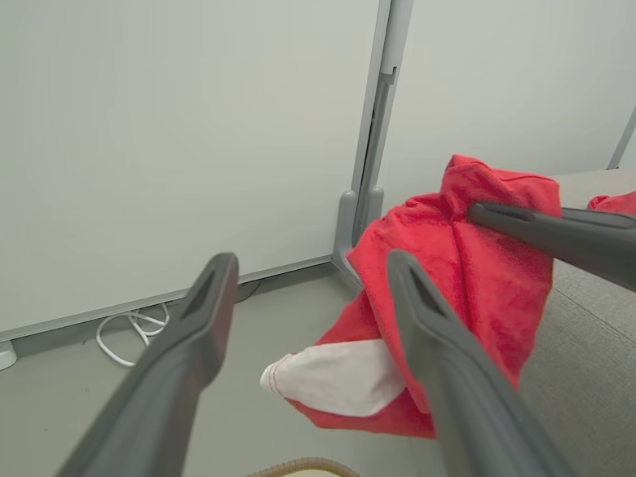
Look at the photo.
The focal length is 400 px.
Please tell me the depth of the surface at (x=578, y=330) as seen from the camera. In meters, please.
Approximately 0.407 m.

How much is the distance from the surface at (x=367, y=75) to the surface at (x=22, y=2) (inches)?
Approximately 21.4 in.

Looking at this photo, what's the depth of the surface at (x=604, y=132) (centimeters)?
Approximately 125.3 cm.

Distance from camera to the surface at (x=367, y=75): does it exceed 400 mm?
Yep.

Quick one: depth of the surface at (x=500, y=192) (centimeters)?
Approximately 18.4 cm.

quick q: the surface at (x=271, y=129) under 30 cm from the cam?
Nope.

